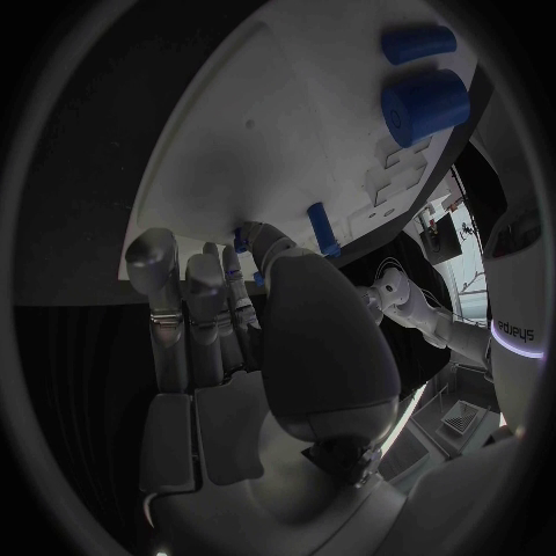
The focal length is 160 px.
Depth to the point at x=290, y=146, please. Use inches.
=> 2.9 in
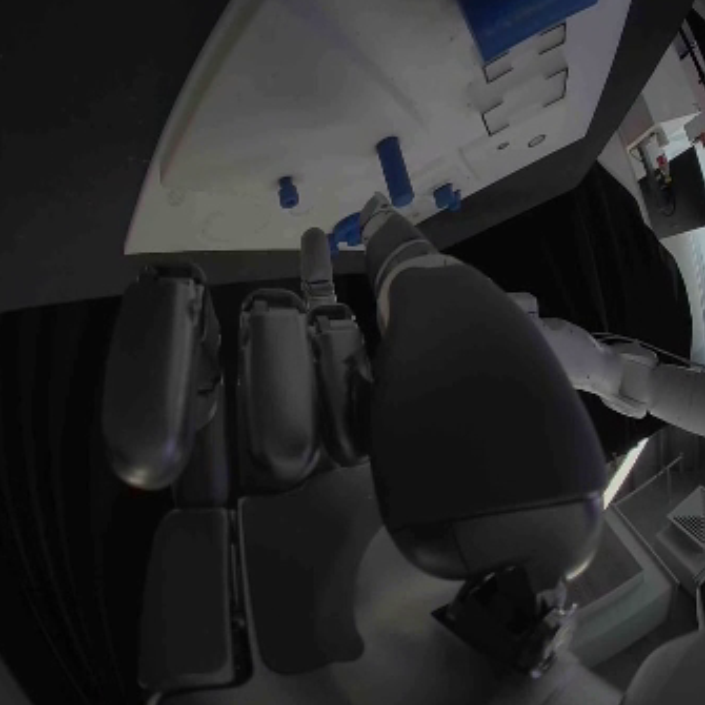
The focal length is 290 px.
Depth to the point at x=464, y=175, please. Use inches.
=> 11.3 in
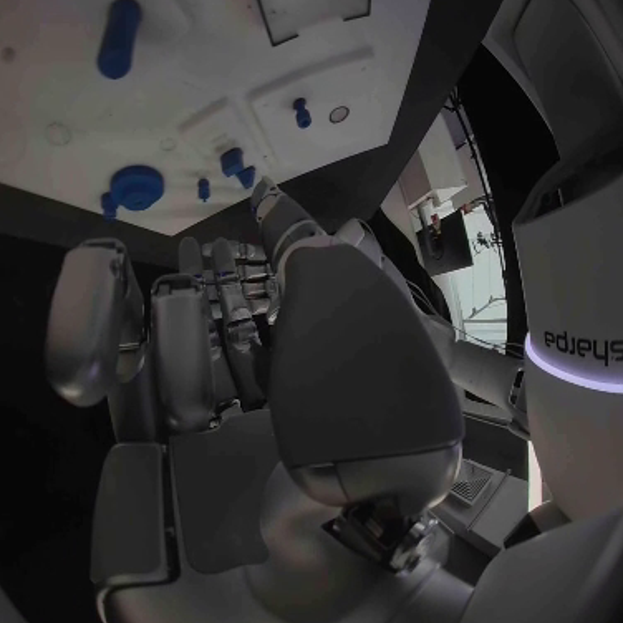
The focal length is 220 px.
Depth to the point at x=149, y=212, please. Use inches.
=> 9.6 in
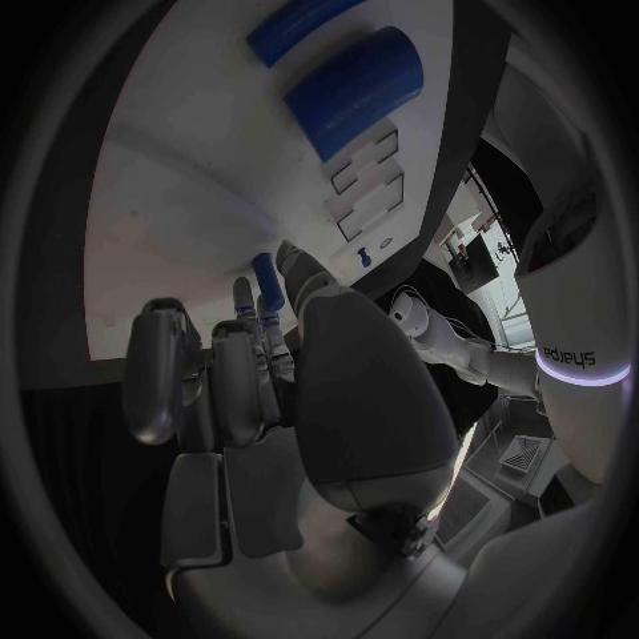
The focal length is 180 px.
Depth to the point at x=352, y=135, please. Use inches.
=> 2.5 in
